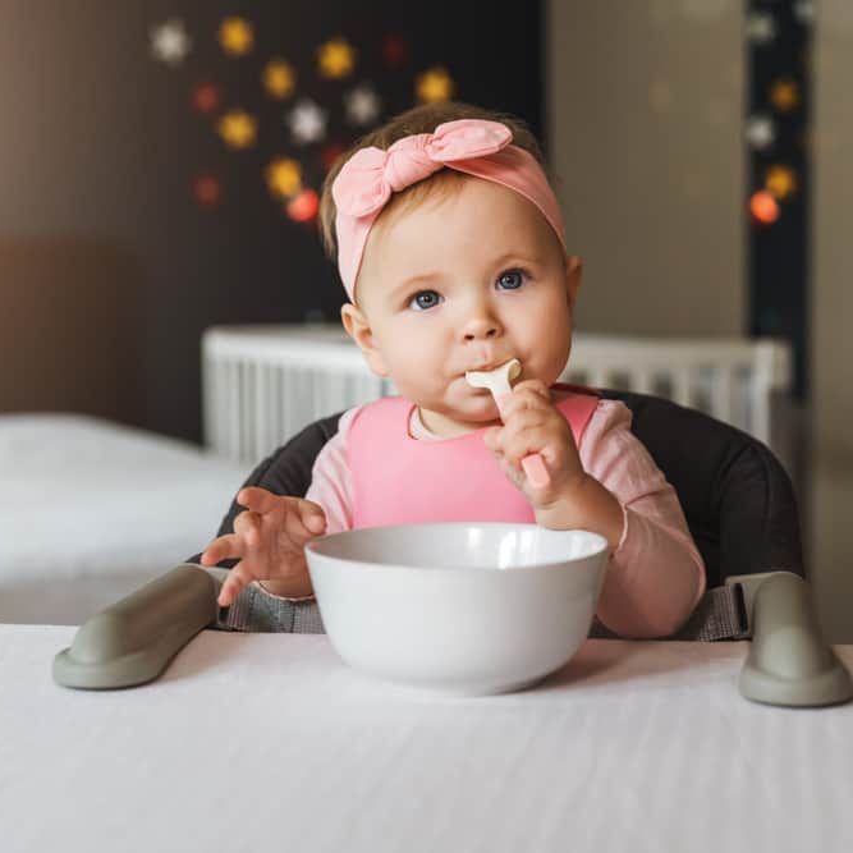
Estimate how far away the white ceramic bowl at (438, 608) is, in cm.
54.4
